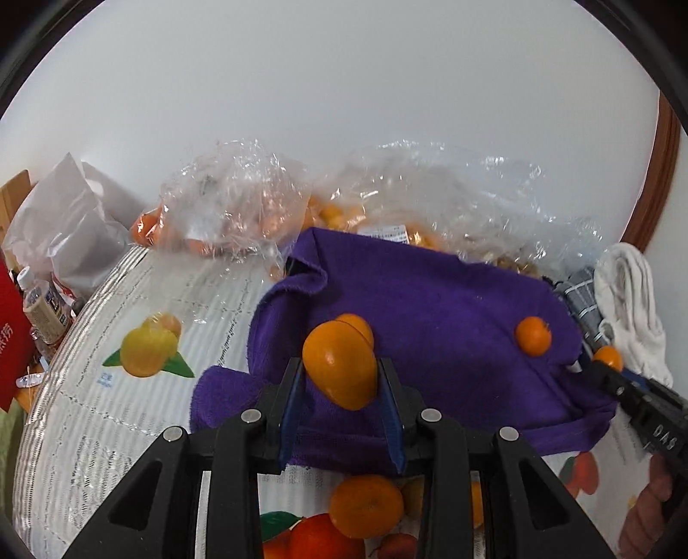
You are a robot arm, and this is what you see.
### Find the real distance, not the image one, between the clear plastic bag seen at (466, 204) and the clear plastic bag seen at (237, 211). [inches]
11.1

